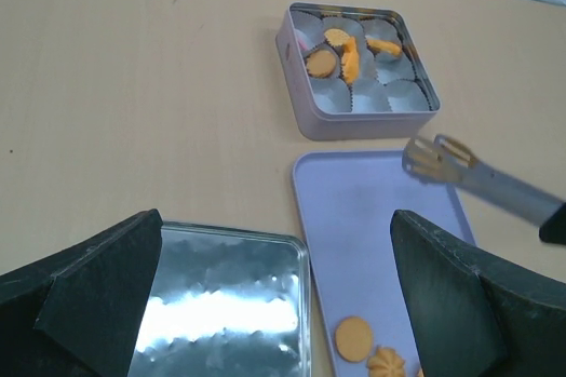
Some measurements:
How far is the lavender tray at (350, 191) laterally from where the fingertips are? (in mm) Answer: 76 mm right
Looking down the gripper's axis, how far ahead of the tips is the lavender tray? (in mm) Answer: 218 mm
